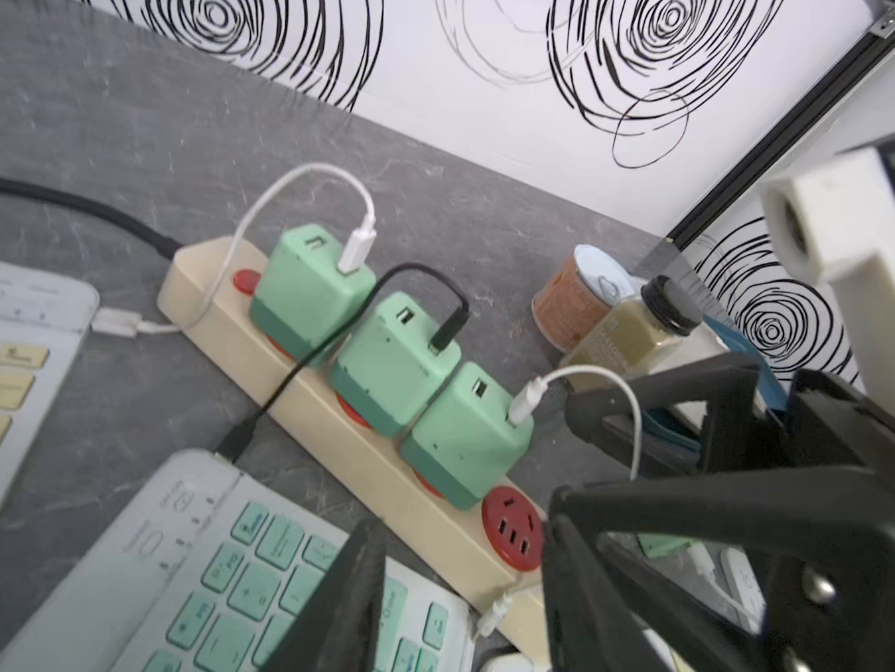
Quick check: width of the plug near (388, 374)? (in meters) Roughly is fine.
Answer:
0.05
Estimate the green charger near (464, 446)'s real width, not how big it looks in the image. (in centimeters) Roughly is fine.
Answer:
5
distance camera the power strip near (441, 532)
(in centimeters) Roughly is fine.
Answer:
20
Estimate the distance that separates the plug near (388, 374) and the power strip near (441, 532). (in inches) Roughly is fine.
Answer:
3
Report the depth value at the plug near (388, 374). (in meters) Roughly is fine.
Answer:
0.18
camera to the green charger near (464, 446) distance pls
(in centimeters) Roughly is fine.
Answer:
18
